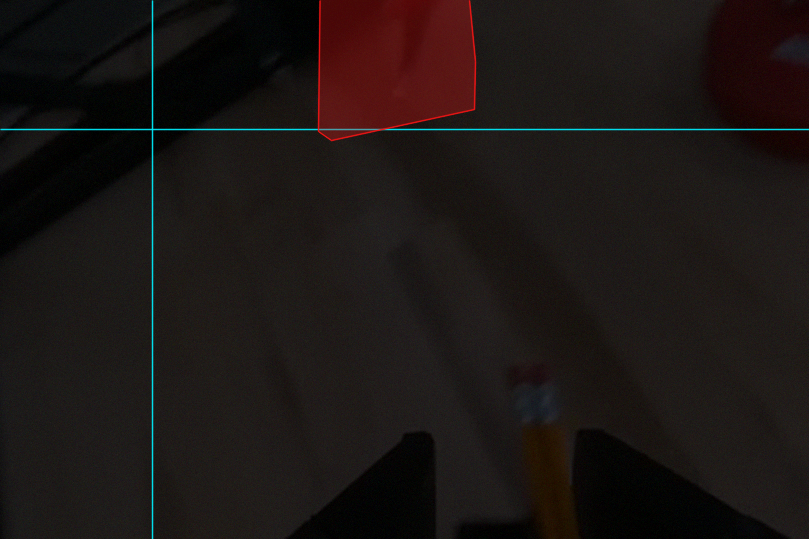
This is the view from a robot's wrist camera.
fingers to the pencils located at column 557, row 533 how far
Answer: 15.6 centimetres
